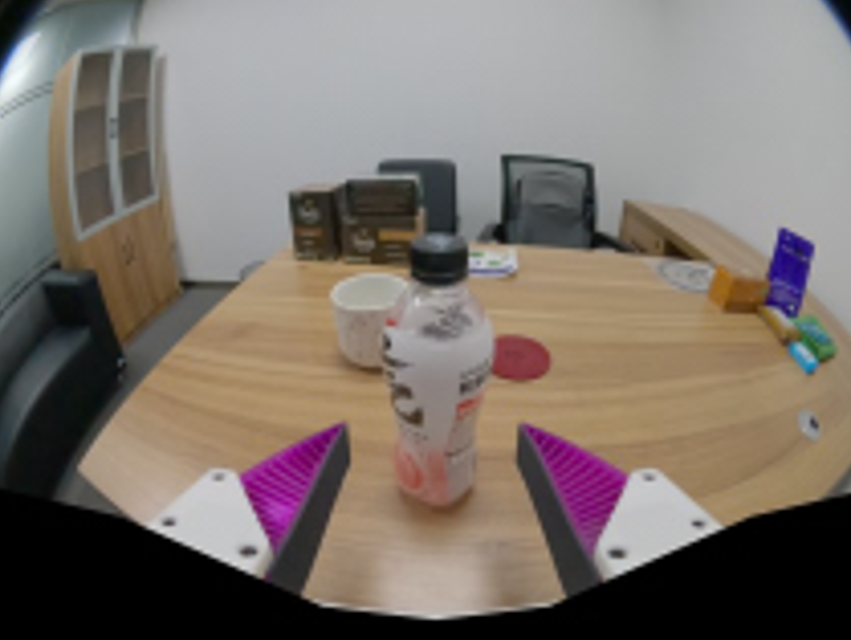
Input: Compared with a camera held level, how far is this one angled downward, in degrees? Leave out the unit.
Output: 32
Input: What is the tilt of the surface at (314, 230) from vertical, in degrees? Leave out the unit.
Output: 1
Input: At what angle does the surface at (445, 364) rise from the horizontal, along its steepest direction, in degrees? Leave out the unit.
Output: 74
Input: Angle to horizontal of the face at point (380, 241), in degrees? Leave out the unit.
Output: 89
